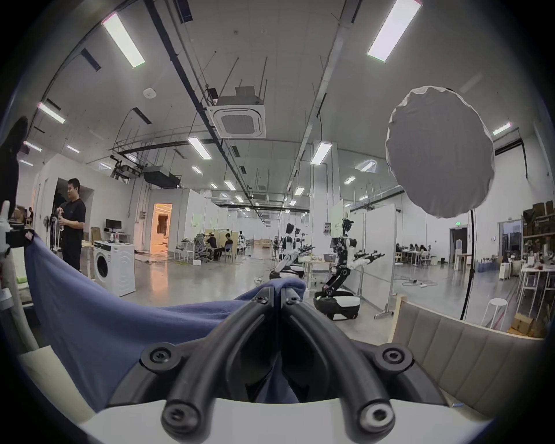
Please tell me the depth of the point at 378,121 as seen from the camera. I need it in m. The camera is 4.32 m from the point at 378,121.
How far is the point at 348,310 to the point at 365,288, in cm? Somewhere around 106 cm.
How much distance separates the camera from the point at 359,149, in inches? Roughly 245 in.
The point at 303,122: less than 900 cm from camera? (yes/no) yes
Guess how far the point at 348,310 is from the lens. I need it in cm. I'd estimate 204 cm.
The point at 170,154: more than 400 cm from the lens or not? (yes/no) yes
